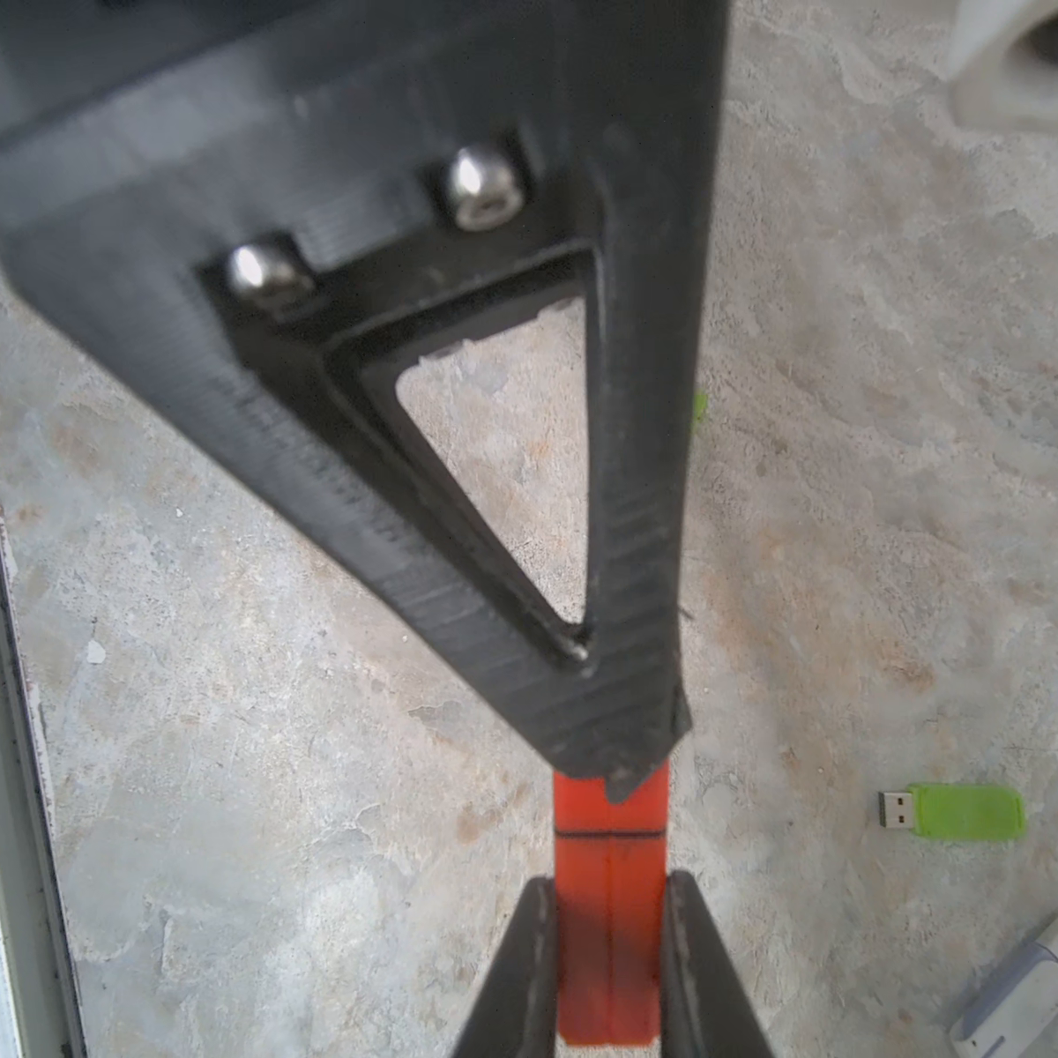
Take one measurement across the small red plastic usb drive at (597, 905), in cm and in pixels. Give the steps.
Physical span ≈ 1.5 cm
Opposite edges: (558, 906), (662, 905)
Span in pixels = √((662 - 558)² + (906 - 905)²) = 104 px
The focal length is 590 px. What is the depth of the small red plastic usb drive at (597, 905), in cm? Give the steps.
Distance = focal length × physical span / span in pixels = 590 × 1.5 / 104 = 8.5 cm
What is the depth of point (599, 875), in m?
0.083
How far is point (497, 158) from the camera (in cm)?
5.0
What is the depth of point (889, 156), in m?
0.293
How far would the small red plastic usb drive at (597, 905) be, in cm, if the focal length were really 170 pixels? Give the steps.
Distance = focal length × physical span / span in pixels = 170 × 1.5 / 104 = 2.5 cm
